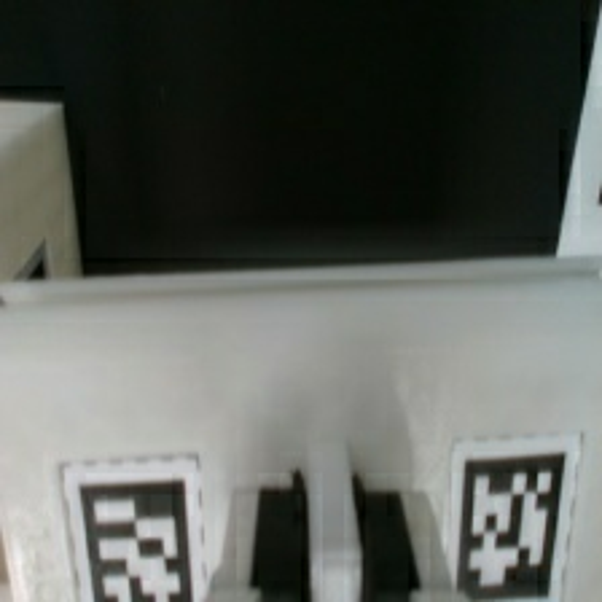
how far is the spot at pixel [154, 425] from the spot at pixel [200, 259] in real life
Give it in cm. Format: JSON
=> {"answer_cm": 4.0}
What distance is there between the spot at pixel [294, 165] and the spot at pixel [377, 41] in cm? Format: JSON
=> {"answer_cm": 3.3}
The spot at pixel [377, 41]: less than 20 cm from camera? Format: JSON
=> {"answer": true}
Tell me the distance from the viewpoint to the spot at pixel [533, 401]. Give it in cm. Format: JSON
=> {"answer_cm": 11.3}
Need depth of the spot at pixel [318, 243] from the camera. Give it in cm. Format: JSON
=> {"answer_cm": 14.2}
The spot at pixel [200, 259] is how far from the camera in cm? Format: JSON
=> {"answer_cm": 14.1}
Along the viewing direction, how far away is the spot at pixel [17, 71] in cm? Format: JSON
=> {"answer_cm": 12.6}
Give me the range from the camera to the spot at pixel [294, 165]. Give it in cm. Format: JSON
=> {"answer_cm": 13.5}
